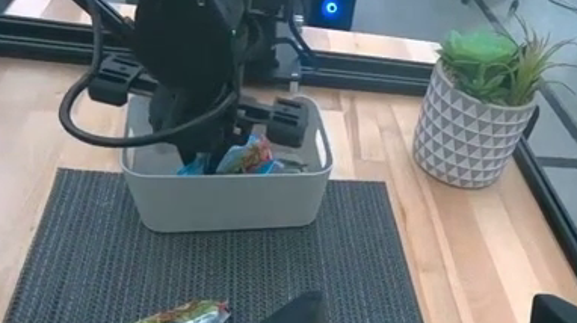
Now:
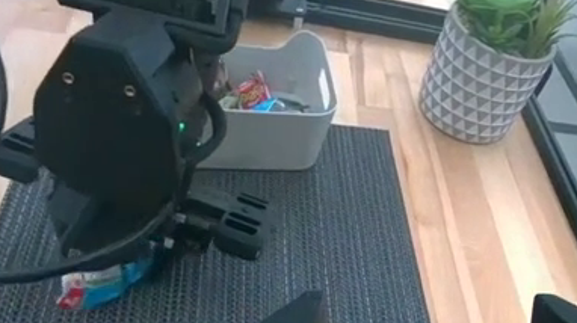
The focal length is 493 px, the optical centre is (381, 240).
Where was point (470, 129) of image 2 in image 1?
[463, 175]
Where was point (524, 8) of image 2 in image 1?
[505, 60]
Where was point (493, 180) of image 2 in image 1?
[489, 223]
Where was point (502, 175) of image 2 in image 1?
[498, 218]
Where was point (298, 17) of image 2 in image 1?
[293, 81]
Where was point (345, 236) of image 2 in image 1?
[348, 287]
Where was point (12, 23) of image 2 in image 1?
[30, 106]
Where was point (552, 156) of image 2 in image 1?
[545, 195]
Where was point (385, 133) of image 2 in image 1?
[382, 185]
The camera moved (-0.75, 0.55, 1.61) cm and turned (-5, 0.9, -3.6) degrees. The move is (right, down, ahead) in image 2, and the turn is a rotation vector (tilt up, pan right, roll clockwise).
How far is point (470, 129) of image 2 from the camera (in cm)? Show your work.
Match in image 1: (463, 175)
Lens distortion: small
Without the rotation = (463, 175) rotated by (5, -0.9, 3.6) degrees = (462, 136)
Shift in x = 462 - 470 = -8 px, too small to triangulate
Estimated depth ≈ 59.9 cm
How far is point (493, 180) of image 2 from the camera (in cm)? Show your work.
Match in image 1: (489, 223)
Lens distortion: small
Without the rotation = (489, 223) rotated by (5, -0.9, 3.6) degrees = (484, 186)
Shift in x = 484 - 493 = -9 px, too small to triangulate
Estimated depth ≈ 58.8 cm
